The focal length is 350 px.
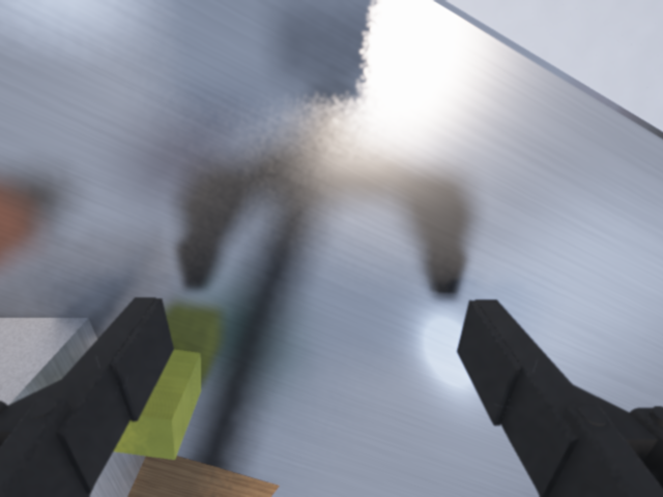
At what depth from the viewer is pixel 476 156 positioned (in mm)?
109

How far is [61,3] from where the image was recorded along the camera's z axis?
8.7cm

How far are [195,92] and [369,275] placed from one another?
0.08m

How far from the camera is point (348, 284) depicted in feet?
0.43

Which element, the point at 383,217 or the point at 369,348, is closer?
the point at 383,217

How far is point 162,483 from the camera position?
0.20 meters

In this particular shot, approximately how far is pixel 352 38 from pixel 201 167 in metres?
0.06

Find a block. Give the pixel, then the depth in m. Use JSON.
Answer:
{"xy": [166, 410], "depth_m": 0.122}

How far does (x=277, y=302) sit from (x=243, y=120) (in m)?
0.07

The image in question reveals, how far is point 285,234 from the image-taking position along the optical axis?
4.74 inches

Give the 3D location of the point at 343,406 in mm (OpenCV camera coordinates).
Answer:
(5, 74, 164)

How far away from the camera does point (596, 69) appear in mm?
824

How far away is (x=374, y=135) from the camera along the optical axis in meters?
0.10

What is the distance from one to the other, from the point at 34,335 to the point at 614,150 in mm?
209

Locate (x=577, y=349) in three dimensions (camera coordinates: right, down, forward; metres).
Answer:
(0.098, 0.040, 0.147)

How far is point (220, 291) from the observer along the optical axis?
0.432 ft

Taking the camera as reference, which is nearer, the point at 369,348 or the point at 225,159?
the point at 225,159
